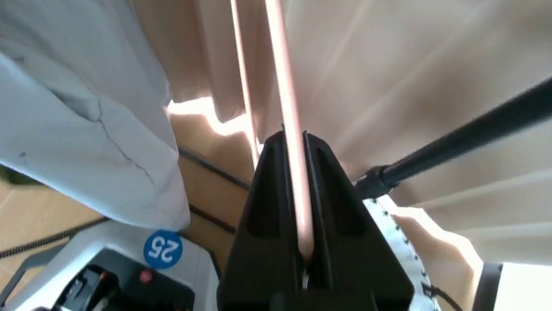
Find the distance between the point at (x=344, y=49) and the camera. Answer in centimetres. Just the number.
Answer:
59.7
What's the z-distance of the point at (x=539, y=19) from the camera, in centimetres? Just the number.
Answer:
39.0
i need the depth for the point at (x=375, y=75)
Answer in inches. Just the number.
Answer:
24.6
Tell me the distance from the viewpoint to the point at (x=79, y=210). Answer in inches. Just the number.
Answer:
41.9
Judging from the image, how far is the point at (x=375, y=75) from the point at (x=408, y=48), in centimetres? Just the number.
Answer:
10.4
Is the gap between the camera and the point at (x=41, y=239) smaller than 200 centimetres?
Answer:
yes
